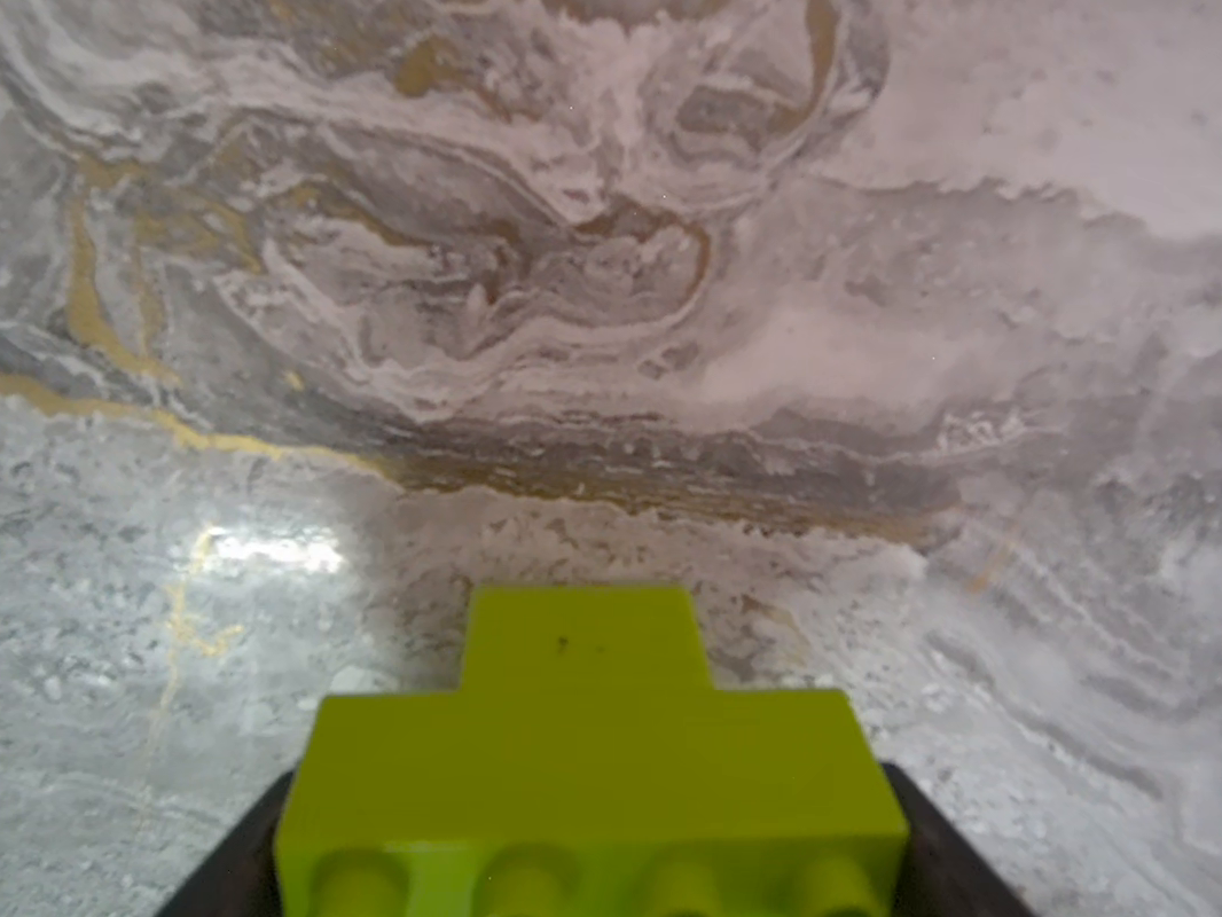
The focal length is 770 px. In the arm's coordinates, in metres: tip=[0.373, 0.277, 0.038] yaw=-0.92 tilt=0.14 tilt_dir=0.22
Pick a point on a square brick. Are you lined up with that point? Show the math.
Square brick: pixel (582, 642)
Going straight down, the gripper lands at: (582, 812)
Error right in the image ≈ 0.000 m
Error up in the image ≈ 0.014 m
Image right, in the arm's axes = (cos(yaw), sin(yaw)) = (cos(-0.92), sin(-0.92)) = (0.606, -0.796)
Image up, in the arm's axes = (-sin(yaw), cos(yaw)) = (0.796, 0.606)
Move = error right × image right + error up × image up = 0.000 × (0.606, -0.796) + 0.014 × (0.796, 0.606) = (0.011, 0.008) m
New position = tip + move = (0.373, 0.277) + (0.011, 0.008) = (0.384, 0.285) m
Distance to move = √(0.011² + 0.008²) = 0.014 m
Lined up (within 0.02 m)? 0.014 < 0.02, so yes
